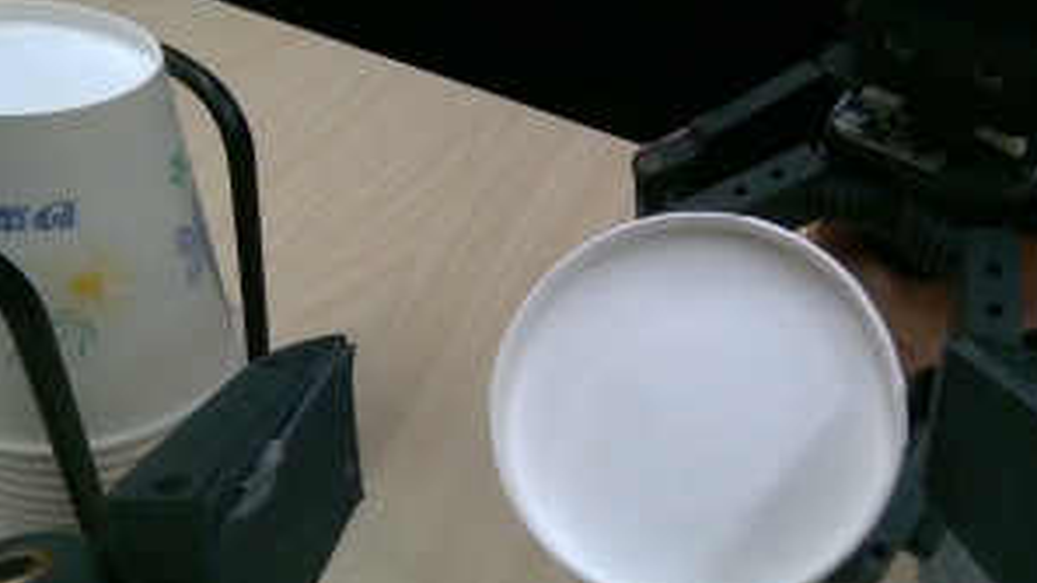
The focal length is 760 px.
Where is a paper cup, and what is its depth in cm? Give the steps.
Pixel: (700, 413)
Edges: (552, 271), (841, 560)
Size in the image = sqrt((841 - 552)**2 + (560 - 271)**2) = 409 px
Actual size ~ 5.2 cm
Distance from the camera = focal length * actual size / size in the image = 760 * 5.2 / 409 = 9.7 cm
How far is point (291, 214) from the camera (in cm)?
35.8
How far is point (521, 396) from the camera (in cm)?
10.5
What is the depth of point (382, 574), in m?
0.234
